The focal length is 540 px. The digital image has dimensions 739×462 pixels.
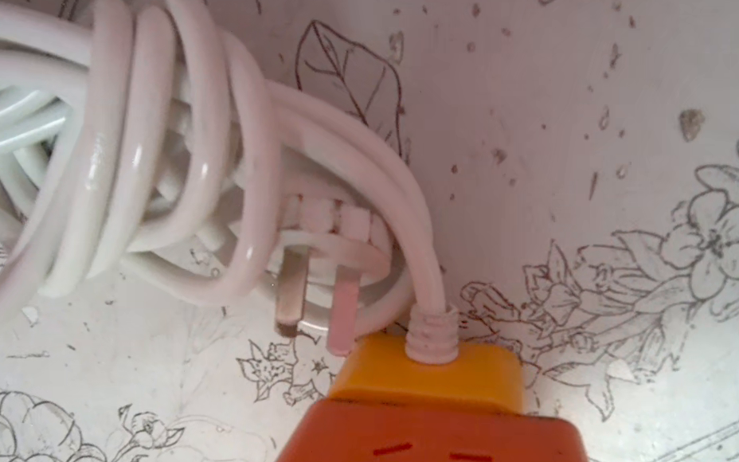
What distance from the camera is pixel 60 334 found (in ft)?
0.623

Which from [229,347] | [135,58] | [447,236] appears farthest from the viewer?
[229,347]

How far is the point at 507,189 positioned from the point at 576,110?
2.3cm

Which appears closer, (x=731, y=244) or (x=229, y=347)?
(x=731, y=244)

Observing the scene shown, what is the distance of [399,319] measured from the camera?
14.3cm

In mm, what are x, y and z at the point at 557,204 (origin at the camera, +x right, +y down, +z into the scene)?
(47, -6, 133)

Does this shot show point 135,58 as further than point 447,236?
No

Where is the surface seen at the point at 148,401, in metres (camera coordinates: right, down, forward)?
(-0.074, 0.055, 0.183)

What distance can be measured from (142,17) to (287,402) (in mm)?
103

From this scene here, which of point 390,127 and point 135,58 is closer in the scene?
point 135,58

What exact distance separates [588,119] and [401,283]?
58mm

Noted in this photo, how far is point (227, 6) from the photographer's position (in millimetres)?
154

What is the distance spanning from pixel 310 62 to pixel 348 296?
2.29 inches

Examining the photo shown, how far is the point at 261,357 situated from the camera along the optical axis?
6.54 inches

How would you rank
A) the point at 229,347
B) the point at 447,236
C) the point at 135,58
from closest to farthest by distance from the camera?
the point at 135,58 → the point at 447,236 → the point at 229,347

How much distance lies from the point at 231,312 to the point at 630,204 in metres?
0.116

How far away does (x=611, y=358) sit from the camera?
13.3 cm

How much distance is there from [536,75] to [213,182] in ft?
0.255

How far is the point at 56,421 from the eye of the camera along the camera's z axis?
0.197m

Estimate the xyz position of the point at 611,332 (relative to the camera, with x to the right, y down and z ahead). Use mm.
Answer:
(63, 25, 132)

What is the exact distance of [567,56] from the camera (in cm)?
12.9

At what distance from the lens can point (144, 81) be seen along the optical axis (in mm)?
113

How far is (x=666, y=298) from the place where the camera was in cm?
12.8
